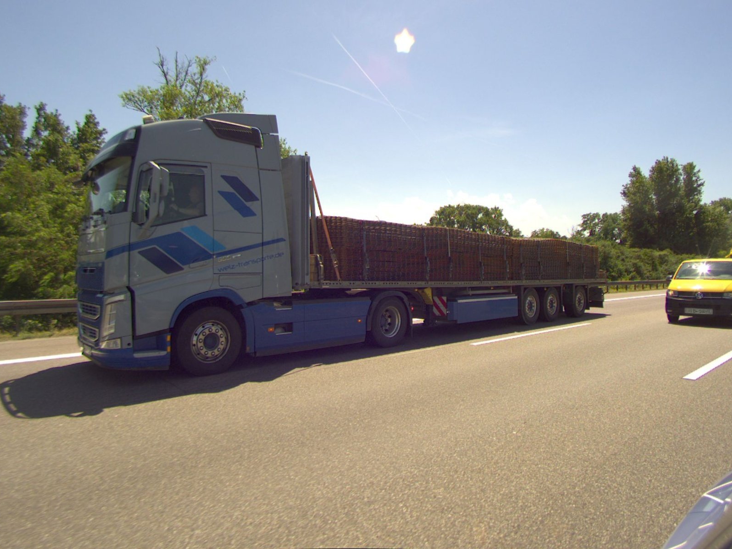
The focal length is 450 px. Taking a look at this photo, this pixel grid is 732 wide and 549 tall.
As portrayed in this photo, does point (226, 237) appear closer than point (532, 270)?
Yes

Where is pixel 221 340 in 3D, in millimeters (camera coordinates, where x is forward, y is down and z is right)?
(6570, 920, -2108)

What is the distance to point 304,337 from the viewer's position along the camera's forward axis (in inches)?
298

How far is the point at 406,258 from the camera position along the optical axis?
9.53 metres

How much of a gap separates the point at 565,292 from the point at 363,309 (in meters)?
8.66

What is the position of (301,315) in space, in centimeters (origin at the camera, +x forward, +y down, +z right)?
(754, 66, -108)

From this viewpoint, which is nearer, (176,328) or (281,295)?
(176,328)

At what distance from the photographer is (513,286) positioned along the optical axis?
12554 mm

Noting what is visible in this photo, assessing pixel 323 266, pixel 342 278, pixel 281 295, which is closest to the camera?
pixel 281 295

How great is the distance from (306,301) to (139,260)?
9.91 feet

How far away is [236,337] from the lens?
6.71 metres

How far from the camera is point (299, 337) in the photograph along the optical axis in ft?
24.6

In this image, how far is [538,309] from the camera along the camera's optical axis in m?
13.1

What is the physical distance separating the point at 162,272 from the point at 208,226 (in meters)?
0.90

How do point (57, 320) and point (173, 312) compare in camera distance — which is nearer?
point (173, 312)

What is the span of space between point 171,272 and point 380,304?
158 inches

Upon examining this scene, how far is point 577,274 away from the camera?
15101 mm

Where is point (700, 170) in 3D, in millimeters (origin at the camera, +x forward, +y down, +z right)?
(78063, -16797, 56335)

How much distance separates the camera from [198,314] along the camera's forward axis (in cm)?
636

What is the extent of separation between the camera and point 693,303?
13411 mm

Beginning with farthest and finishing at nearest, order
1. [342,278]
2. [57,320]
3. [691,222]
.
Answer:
[691,222] > [57,320] > [342,278]

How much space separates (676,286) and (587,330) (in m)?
4.60

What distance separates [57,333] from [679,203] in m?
88.5
